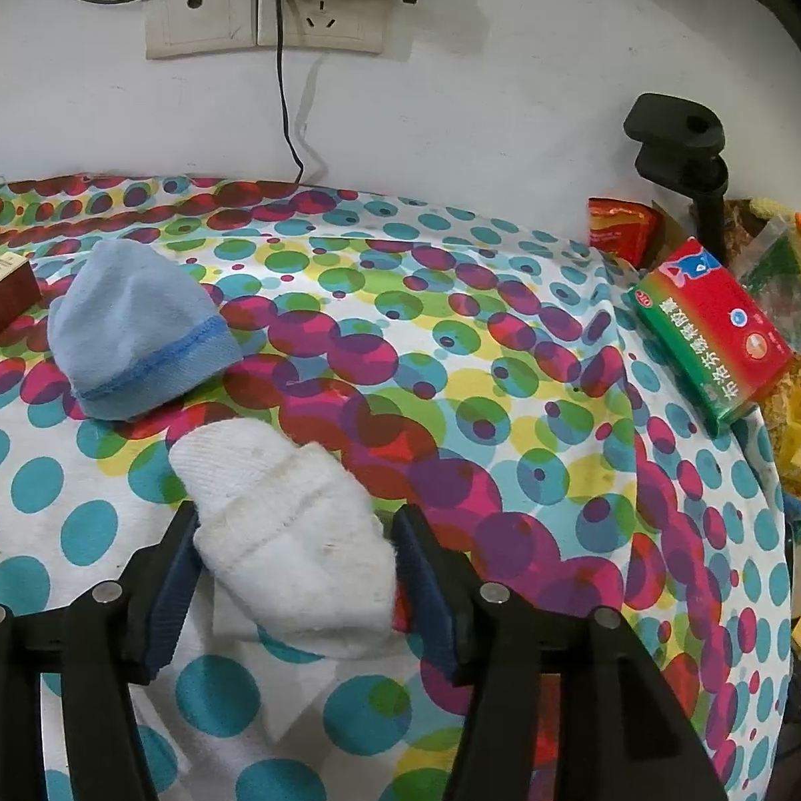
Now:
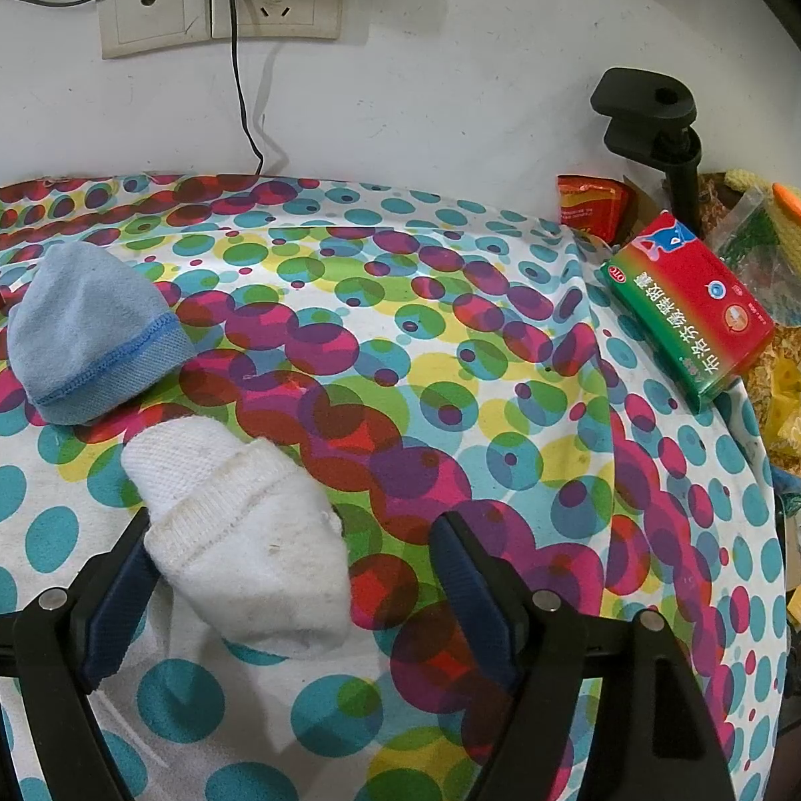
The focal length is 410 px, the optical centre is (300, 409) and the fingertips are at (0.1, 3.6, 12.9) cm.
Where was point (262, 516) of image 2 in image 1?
[317, 517]
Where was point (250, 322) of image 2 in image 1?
[293, 329]
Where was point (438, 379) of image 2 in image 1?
[473, 394]
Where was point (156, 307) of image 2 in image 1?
[205, 309]
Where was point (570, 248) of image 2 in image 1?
[599, 271]
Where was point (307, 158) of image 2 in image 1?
[346, 170]
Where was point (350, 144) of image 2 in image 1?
[389, 158]
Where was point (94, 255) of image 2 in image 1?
[144, 254]
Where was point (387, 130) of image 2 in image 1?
[425, 146]
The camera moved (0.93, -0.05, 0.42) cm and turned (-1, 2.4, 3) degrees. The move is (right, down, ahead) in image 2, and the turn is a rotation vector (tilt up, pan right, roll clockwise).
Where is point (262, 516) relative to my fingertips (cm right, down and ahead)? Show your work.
Match in image 1: (317, 517)
Lens distortion: small
Corrected for the turn = (317, 517) rotated by (1, -2.4, -3) degrees = (305, 509)
Shift in x = 305 - 262 = 43 px
Pixels from centre = 305 - 300 = 5 px
Depth = (focal length * move right - pixels from centre * move ahead) / shift = (410 * 0.93 - 5 * 0.42) / 43 = (381.3 - 2.1) / 43 = 379.2 / 43 = 8.8 cm
Right of the camera = (x - centre x) * depth / focal length = (262 - 300) * 8.8 / 410 = -0.8 cm
Down from the camera = (y - centre y) * depth / focal length = (516 - 409) * 8.8 / 410 = 2.3 cm
Offset = (right, down, depth) - fingertips = (-0.8, 2.3, 8.8) - (0.1, 3.6, 12.9) = (-0.9, -1.3, -4.1) cm
Would closing now pinch that exact spot? no
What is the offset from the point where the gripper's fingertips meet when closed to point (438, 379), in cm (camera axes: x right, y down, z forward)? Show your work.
Match in image 1: (473, 394)
Lens distortion: too large to triangulate
Depth ≈ 15.6 cm
Right of the camera ≈ 5.5 cm
Down from the camera ≈ -1.2 cm
Offset = (right, down, depth) - fingertips = (5.5, -1.2, 15.6) - (0.1, 3.6, 12.9) = (5.4, -4.8, 2.7) cm
Would closing now pinch that exact spot? no
